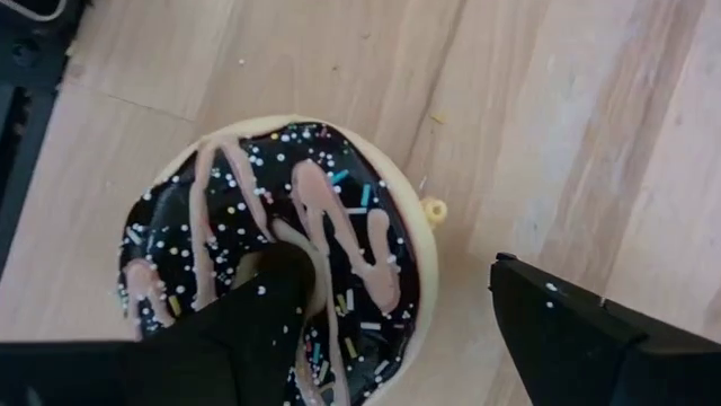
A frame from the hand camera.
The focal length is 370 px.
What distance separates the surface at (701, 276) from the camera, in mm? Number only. 118
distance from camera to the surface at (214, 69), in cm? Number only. 11.5
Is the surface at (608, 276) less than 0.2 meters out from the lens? yes
